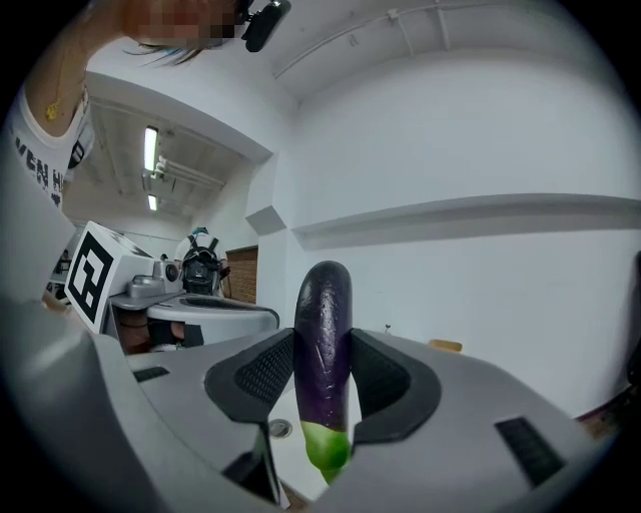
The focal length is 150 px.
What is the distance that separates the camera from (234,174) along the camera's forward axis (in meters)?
2.528

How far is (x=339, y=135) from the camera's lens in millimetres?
1062

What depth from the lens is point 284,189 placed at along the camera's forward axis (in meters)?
1.199

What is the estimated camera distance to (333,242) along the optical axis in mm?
1162

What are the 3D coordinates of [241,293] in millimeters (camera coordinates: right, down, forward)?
(-1194, 554, 2018)

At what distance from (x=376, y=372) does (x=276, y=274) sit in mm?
1220

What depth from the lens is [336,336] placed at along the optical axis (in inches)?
3.82

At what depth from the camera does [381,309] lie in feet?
2.908

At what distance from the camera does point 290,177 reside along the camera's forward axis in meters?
1.259

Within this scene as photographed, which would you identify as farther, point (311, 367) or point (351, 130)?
point (351, 130)

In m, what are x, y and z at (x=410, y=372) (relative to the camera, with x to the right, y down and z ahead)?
(0.037, 0.050, 0.050)

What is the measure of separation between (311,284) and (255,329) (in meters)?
0.057

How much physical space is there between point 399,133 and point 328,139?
23.84 inches

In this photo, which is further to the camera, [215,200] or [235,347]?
[215,200]

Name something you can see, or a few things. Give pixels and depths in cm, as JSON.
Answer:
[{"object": "eggplant", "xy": [325, 292], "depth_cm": 11.1}]

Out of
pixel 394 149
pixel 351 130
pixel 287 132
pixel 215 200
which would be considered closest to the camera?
pixel 394 149

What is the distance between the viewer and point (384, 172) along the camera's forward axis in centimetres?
82.3

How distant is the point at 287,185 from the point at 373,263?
0.947m
